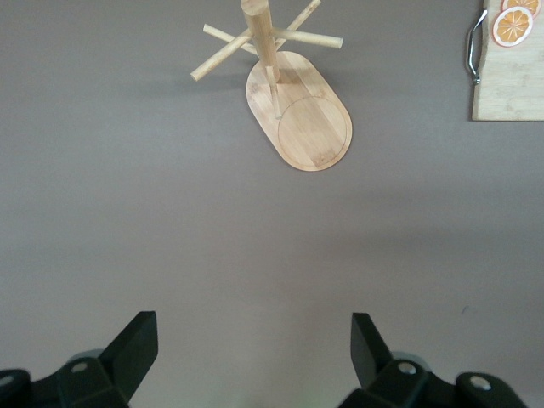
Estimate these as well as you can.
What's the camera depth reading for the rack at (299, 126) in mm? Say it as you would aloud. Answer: five hundred seventy-five millimetres
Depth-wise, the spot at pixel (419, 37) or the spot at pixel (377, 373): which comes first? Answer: the spot at pixel (377, 373)
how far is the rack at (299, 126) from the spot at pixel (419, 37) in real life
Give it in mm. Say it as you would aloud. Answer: two hundred fifty millimetres
